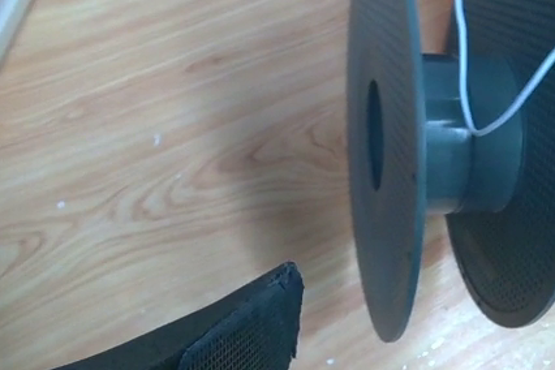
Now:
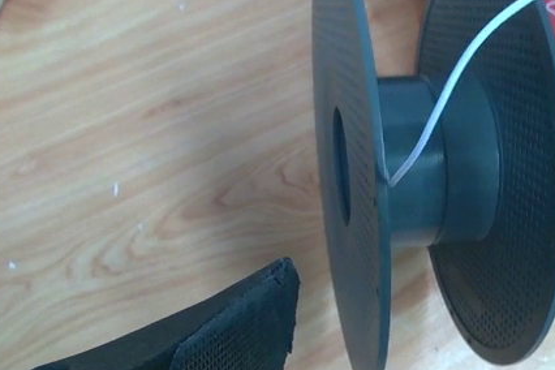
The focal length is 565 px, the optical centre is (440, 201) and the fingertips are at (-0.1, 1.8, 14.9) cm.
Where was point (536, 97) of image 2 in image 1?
out of view
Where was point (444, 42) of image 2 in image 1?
[477, 22]
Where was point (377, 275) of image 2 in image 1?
[409, 241]
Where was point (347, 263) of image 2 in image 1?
[373, 226]
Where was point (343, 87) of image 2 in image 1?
[385, 67]
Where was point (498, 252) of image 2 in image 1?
[514, 224]
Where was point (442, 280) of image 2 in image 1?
[457, 245]
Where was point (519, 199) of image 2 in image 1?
[538, 178]
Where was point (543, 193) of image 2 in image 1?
out of view
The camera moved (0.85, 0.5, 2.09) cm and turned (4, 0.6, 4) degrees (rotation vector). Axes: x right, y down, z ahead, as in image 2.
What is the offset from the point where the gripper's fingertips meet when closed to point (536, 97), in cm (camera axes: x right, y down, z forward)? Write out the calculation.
Match in image 1: out of view, so can't triangulate
Estimated depth ≈ 19.7 cm
Right of the camera = (x - centre x) · depth / focal length = (536 - 440) · 19.7 / 565 = 3.3 cm
Down from the camera = (y - centre y) · depth / focal length = (97 - 201) · 19.7 / 565 = -3.6 cm
Offset = (right, down, depth) - fingertips = (3.3, -3.6, 19.7) - (-0.1, 1.8, 14.9) = (3.4, -5.4, 4.8) cm
Between the fingers? no
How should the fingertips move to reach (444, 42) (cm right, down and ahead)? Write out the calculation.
Match in image 1: (477, 22)
Lens distortion: small
Corrected for the turn = (477, 22) rotated by (-4, -0.6, -4) degrees = (459, 63)
Parallax in y = 63 - 42 = 21 px
Pixels from centre = 63 - 201 = -138 px
Depth = (focal length · move down - pixels from centre · move ahead) / parallax = (565 · 0.5 - (-138) · 2.09) / 21 = (282.5 - (-288.42)) / 21 = 570.92 / 21 = 27.2 cm
Right of the camera = (x - centre x) · depth / focal length = (444 - 440) · 27.2 / 565 = 0.2 cm
Down from the camera = (y - centre y) · depth / focal length = (42 - 201) · 27.2 / 565 = -7.7 cm
Offset = (right, down, depth) - fingertips = (0.2, -7.7, 27.2) - (-0.1, 1.8, 14.9) = (0.3, -9.5, 12.3) cm
Between the fingers? no
